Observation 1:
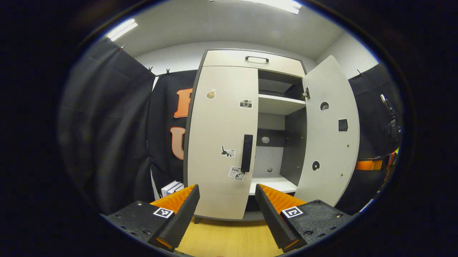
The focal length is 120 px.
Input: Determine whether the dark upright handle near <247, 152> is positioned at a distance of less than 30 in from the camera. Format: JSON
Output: {"value": true}
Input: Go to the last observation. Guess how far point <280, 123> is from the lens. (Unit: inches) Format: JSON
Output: {"value_in": 27.2}
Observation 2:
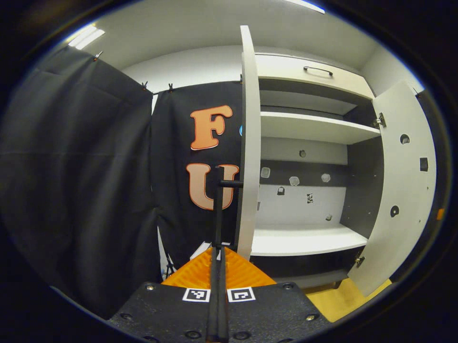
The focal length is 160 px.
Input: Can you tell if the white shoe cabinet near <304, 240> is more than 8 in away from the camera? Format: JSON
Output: {"value": true}
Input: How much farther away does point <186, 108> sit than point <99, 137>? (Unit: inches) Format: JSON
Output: {"value_in": 17.1}
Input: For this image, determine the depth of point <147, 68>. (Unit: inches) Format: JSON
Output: {"value_in": 46.1}
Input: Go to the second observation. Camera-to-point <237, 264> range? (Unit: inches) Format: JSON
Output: {"value_in": 4.0}
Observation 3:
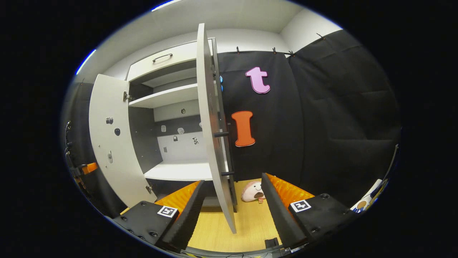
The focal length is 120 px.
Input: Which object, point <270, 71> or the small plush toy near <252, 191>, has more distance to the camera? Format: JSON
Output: {"value": "point <270, 71>"}
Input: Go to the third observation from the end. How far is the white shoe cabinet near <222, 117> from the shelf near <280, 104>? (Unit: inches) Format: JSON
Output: {"value_in": 11.2}
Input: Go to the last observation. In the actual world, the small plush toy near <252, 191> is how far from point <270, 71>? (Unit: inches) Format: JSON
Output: {"value_in": 46.3}
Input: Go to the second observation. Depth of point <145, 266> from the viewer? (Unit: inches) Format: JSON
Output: {"value_in": 28.8}
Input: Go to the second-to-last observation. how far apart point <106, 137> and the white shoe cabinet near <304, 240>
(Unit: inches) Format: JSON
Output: {"value_in": 40.2}
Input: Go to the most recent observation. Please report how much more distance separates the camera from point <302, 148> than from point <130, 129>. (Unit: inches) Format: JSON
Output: {"value_in": 22.2}
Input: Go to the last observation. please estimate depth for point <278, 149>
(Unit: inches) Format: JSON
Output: {"value_in": 39.5}
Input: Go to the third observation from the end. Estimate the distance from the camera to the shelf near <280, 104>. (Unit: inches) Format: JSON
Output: {"value_in": 18.9}
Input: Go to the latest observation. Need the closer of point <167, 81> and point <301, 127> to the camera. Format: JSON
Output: {"value": "point <167, 81>"}
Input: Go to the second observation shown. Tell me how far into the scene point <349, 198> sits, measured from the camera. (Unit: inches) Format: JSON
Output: {"value_in": 21.1}
